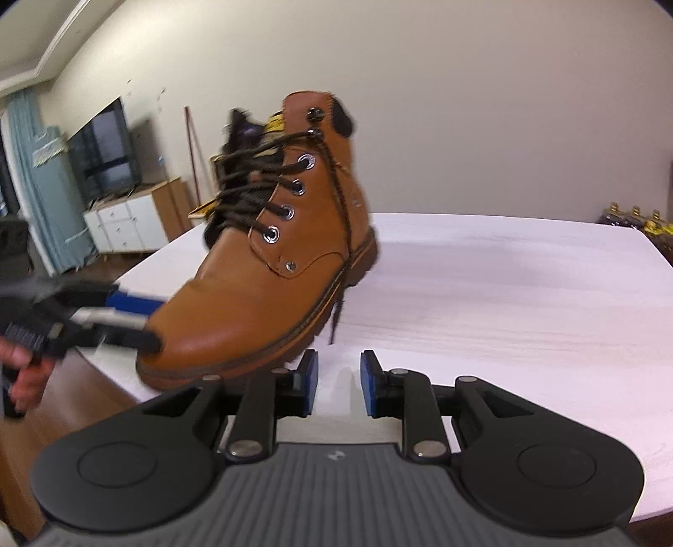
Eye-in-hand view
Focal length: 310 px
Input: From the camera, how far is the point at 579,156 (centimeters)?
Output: Estimated at 119.5 cm.
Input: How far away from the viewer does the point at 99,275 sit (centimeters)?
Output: 243.3 cm.
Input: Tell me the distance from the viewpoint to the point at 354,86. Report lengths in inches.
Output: Approximately 55.8 in.
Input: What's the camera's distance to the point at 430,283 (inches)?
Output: 11.2 in.
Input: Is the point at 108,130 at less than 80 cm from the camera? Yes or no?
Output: No.
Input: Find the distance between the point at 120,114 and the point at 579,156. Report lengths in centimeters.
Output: Approximately 311.6 cm.
